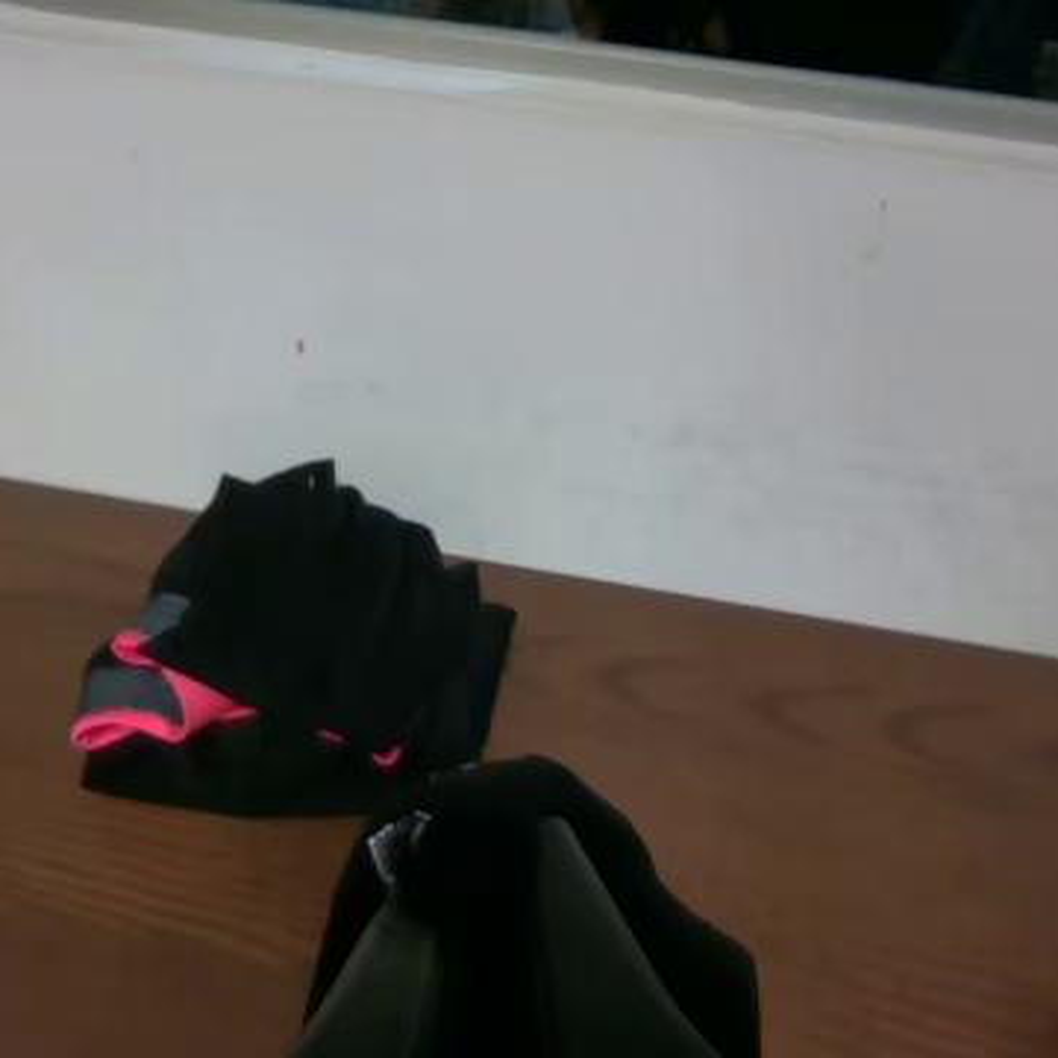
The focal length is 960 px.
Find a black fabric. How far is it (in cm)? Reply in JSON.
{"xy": [333, 630], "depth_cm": 55.2}
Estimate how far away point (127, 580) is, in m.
0.72
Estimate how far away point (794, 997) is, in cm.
51.2
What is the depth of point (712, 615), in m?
0.74
